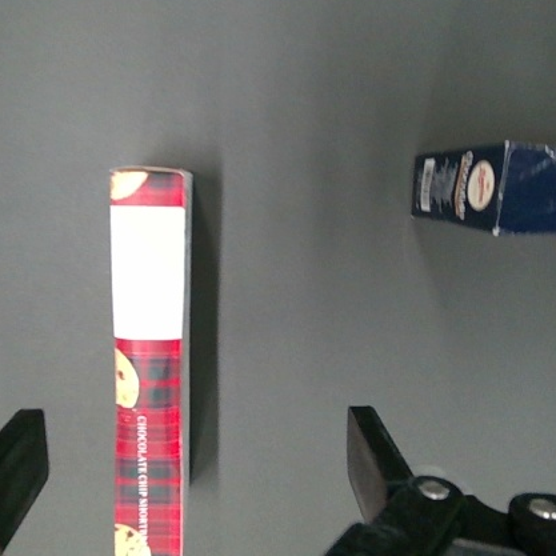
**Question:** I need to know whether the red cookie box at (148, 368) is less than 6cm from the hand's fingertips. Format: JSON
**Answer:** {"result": false}

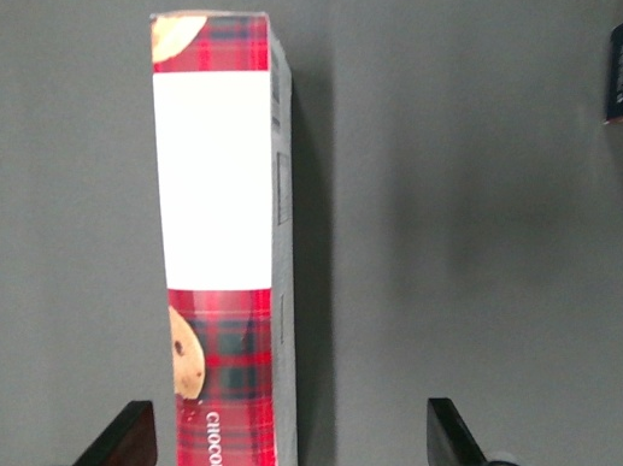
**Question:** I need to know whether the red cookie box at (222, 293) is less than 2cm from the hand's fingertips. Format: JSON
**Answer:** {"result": false}

